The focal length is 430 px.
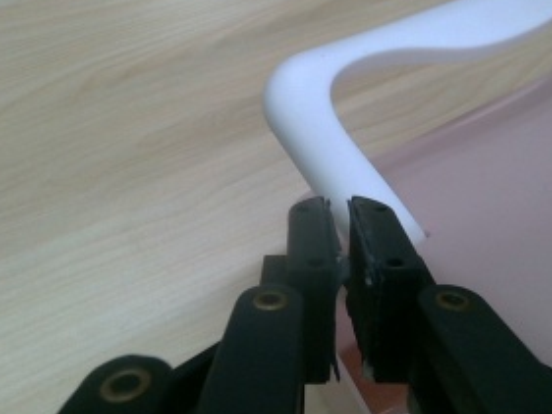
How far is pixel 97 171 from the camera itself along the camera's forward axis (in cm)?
32.6

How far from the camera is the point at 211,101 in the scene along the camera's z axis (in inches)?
13.98

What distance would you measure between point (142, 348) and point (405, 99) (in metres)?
0.30

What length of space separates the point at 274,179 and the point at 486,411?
299 millimetres

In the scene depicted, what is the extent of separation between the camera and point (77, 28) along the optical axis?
356 mm

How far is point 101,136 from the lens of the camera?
33.4 centimetres

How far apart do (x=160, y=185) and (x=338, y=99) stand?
0.17m

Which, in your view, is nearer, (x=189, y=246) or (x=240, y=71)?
(x=189, y=246)

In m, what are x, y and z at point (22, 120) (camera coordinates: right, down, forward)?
(-0.190, -0.065, 0.329)

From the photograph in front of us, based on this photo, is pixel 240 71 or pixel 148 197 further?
pixel 240 71

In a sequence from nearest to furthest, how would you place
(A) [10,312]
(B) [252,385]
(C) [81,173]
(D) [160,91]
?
(B) [252,385]
(A) [10,312]
(C) [81,173]
(D) [160,91]

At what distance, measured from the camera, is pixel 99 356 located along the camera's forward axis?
0.29 metres

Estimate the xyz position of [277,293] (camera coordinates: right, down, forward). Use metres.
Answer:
(0.000, 0.015, 0.075)

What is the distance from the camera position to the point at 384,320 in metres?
0.08

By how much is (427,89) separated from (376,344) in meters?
0.36

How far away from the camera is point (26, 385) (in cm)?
28.1

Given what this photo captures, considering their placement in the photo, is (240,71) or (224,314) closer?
(224,314)

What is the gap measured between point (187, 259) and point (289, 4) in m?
0.25

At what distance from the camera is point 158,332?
11.82 inches

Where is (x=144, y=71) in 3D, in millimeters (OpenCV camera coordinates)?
(-107, -111, 354)

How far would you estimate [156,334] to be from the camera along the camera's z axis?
300mm

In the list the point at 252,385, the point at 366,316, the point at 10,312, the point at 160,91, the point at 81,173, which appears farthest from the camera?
the point at 160,91

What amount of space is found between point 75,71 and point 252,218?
0.603 feet
